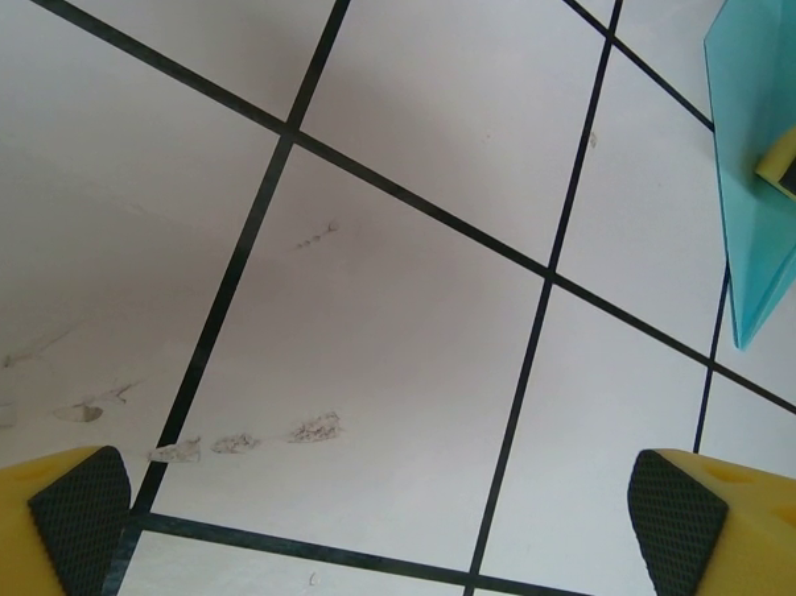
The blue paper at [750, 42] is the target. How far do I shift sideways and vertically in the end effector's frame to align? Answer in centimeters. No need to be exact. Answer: Go 18 cm right and 7 cm up.
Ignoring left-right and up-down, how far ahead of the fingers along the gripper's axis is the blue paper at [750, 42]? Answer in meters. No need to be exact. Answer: 0.20 m along the approach axis.
